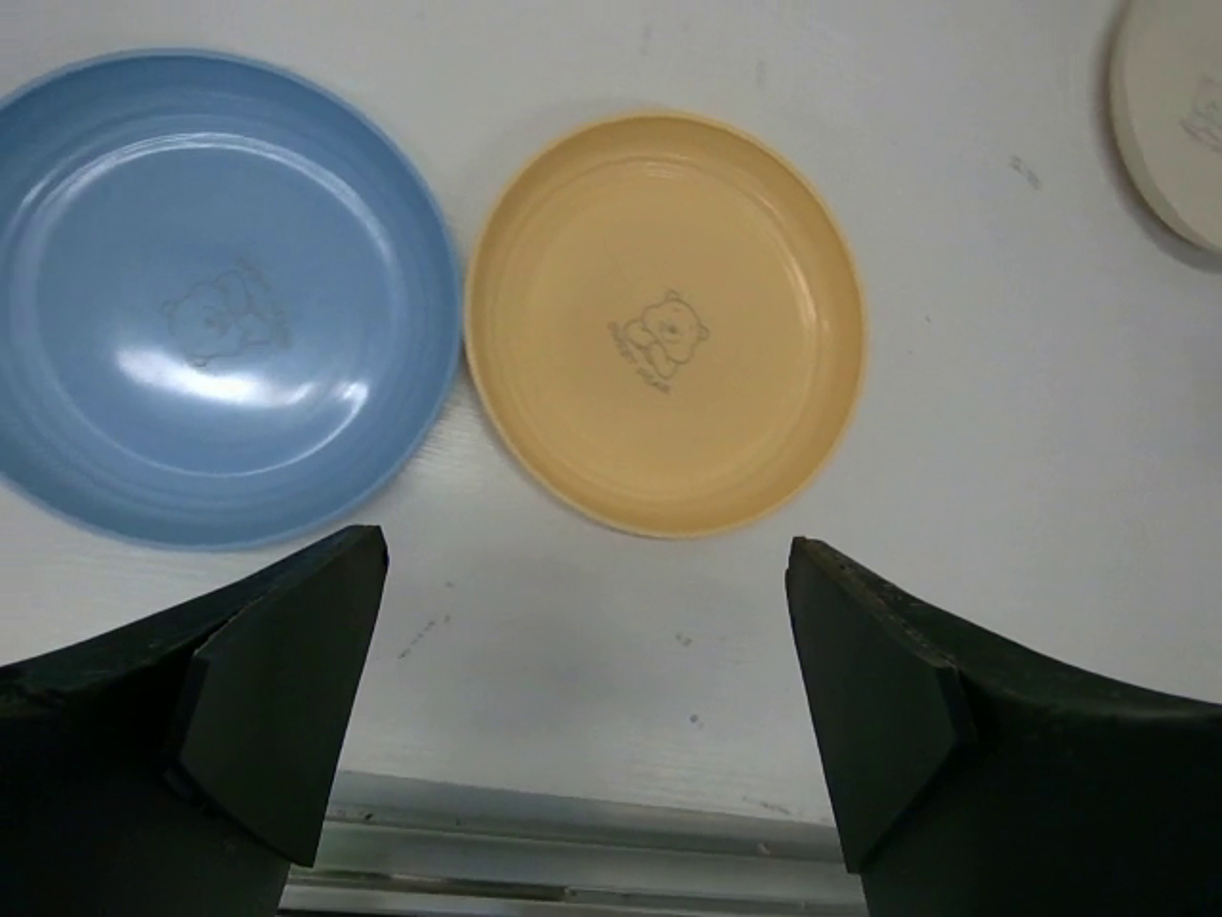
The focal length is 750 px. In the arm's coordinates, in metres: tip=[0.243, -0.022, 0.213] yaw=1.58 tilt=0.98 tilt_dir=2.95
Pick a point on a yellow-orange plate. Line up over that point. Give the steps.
Yellow-orange plate: pixel (667, 321)
Going straight down, the gripper lands at: (472, 528)
Offset right in the image ≈ 0.091 m
Offset up in the image ≈ 0.101 m
Image right, in the arm's axes = (cos(yaw), sin(yaw)) = (cos(1.58), sin(1.58)) = (-0.009, 1.000)
Image up, in the arm's axes = (-sin(yaw), cos(yaw)) = (-1.000, -0.009)
Move = offset right * image right + offset up * image up = 0.091 * (-0.009, 1.000) + 0.101 * (-1.000, -0.009) = (-0.102, 0.090) m
New position = tip + move = (0.243, -0.022) + (-0.102, 0.090) = (0.141, 0.068) m
Distance to move = sqrt((-0.102)^2 + 0.090^2) = 0.136 m
Lined up already (within 0.02 m)? 0.136 >= 0.02, so no
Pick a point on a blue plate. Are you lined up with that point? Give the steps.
Blue plate: pixel (212, 295)
Going straight down, the gripper lands at: (472, 528)
Offset right in the image ≈ -0.111 m
Offset up in the image ≈ 0.096 m
Image right, in the arm's axes = (cos(yaw), sin(yaw)) = (cos(1.58), sin(1.58)) = (-0.009, 1.000)
Image up, in the arm's axes = (-sin(yaw), cos(yaw)) = (-1.000, -0.009)
Move = offset right * image right + offset up * image up = -0.111 * (-0.009, 1.000) + 0.096 * (-1.000, -0.009) = (-0.095, -0.112) m
New position = tip + move = (0.243, -0.022) + (-0.095, -0.112) = (0.148, -0.134) m
Distance to move = sqrt((-0.095)^2 + (-0.112)^2) = 0.147 m
Lined up (within 0.02 m)? 0.147 >= 0.02, so no
